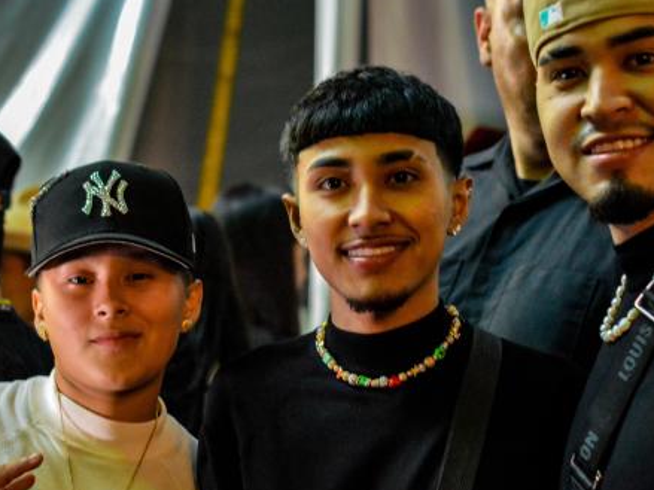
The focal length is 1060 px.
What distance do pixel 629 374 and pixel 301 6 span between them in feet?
6.94

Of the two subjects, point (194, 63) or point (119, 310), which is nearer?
point (119, 310)

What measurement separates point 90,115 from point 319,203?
1701 millimetres

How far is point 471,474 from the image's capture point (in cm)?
120

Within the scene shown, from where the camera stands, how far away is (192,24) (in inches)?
120

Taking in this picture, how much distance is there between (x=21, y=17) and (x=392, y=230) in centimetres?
186

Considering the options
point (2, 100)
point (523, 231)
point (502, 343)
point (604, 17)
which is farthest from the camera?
point (2, 100)

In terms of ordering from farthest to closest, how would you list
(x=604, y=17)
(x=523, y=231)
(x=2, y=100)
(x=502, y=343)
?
(x=2, y=100) → (x=523, y=231) → (x=502, y=343) → (x=604, y=17)

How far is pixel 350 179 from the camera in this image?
132cm

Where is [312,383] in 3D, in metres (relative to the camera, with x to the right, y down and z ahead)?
(-0.02, 0.17, 1.34)

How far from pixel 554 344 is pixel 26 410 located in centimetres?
74

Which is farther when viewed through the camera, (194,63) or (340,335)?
(194,63)

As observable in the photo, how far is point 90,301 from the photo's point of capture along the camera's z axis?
1.42m

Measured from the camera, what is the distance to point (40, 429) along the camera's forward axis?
1.45 metres

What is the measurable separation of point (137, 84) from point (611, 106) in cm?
202

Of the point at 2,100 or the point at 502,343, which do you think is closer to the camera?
the point at 502,343

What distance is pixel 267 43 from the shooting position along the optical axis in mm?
3016

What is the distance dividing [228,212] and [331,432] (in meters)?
1.53

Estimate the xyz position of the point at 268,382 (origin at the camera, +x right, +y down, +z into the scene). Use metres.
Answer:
(-0.07, 0.18, 1.37)

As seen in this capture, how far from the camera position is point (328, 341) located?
1.36 meters

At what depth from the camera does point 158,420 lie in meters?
1.48

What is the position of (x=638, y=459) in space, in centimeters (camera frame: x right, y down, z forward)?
(30, 21, 101)

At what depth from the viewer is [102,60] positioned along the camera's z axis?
2.88 meters
